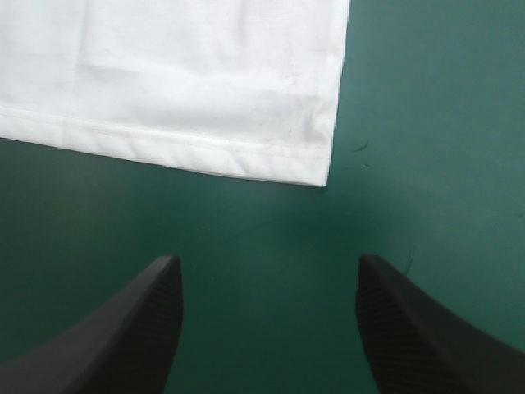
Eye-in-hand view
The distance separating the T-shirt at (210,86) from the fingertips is 5.9 inches.
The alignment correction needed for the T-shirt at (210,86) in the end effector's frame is 1.3 inches left and 1.5 inches up.
